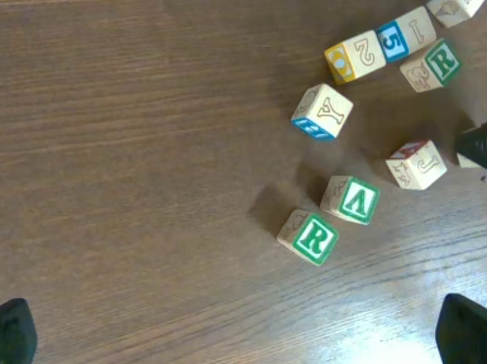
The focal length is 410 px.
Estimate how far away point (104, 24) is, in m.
0.296
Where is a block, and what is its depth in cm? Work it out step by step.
Pixel: (309, 236)
Edge pixels: (288, 221), (332, 251)
Span in the image = sqrt((332 - 288)**2 + (251 - 221)**2) = 53 px
True span ~ 4.0 cm
Depth = focal length * true span / span in the image = 410 * 4.0 / 53 = 30.9 cm
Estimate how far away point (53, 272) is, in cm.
28.7
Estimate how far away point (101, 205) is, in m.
0.296
